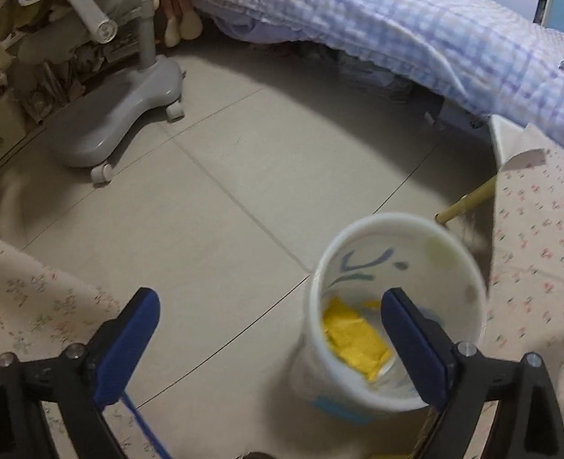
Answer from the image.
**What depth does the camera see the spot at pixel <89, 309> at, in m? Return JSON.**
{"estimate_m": 0.339}

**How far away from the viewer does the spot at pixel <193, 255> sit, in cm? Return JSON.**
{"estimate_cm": 58.9}

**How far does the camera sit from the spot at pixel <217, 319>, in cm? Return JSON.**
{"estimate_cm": 51.7}

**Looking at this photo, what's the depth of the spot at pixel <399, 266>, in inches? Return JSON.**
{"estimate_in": 13.1}

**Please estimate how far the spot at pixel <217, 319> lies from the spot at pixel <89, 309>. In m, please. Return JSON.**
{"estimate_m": 0.248}

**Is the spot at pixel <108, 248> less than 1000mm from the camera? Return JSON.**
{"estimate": true}

